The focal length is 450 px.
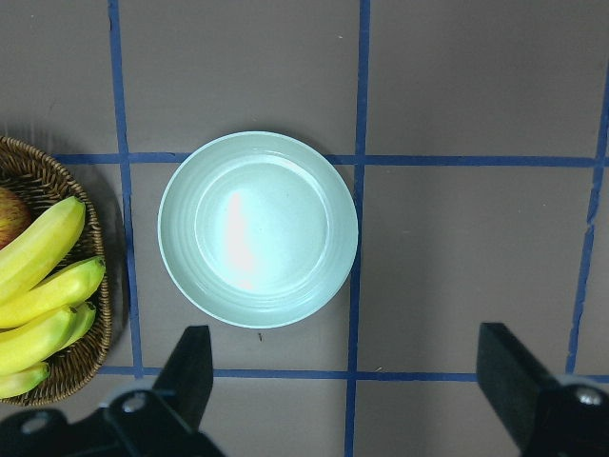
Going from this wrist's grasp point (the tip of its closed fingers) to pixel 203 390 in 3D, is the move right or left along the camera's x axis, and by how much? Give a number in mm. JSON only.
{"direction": "left", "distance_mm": 44}

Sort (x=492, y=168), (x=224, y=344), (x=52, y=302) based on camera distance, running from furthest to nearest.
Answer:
(x=224, y=344) > (x=492, y=168) > (x=52, y=302)

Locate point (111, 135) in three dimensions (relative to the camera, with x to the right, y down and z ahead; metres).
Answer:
(-0.200, -0.091, 0.444)

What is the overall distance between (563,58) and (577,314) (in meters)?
0.263

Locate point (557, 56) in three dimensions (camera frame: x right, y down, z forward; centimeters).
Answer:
(23.4, -16.3, 42.3)

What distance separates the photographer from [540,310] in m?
0.473

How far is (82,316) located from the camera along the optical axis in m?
0.426

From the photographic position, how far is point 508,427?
123 mm

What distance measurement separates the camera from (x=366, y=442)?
1.662ft

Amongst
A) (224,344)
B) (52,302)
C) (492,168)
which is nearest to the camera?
(52,302)

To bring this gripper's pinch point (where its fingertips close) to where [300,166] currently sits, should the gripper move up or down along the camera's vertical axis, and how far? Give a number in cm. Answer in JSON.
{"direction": "up", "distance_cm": 9.8}

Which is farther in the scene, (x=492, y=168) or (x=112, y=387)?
(x=112, y=387)

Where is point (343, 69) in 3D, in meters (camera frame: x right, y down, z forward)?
(0.031, -0.151, 0.428)

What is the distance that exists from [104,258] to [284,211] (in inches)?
7.82

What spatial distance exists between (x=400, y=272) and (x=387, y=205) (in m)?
0.073

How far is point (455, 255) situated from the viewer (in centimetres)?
46.2

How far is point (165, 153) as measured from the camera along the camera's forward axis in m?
0.446

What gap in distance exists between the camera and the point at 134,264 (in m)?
0.469

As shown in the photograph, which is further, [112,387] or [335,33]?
[112,387]

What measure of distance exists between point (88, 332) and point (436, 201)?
1.254 ft

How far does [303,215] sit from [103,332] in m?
0.233

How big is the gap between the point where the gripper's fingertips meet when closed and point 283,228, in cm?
29.9

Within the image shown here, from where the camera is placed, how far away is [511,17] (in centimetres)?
41.6

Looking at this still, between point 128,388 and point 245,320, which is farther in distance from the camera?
point 128,388

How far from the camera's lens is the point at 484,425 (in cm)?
50.1

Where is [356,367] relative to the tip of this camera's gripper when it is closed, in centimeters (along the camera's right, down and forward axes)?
(3.7, 11.5, 32.9)

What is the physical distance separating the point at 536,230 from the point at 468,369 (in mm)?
166
